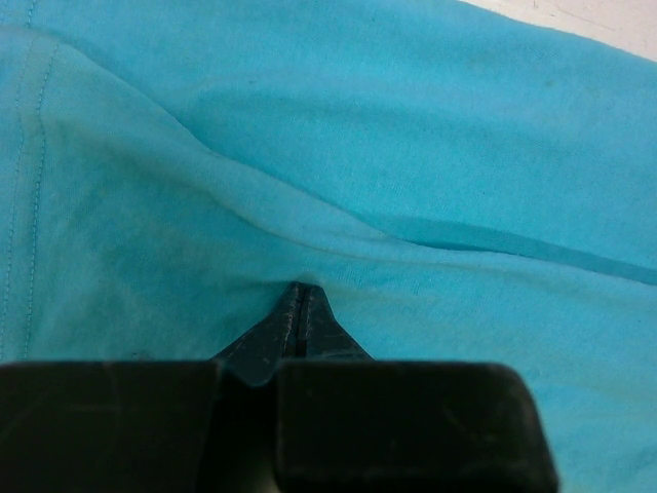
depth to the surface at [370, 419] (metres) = 0.032
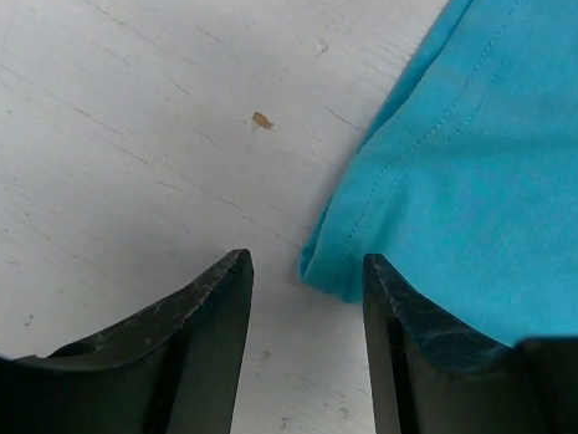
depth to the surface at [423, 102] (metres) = 0.142
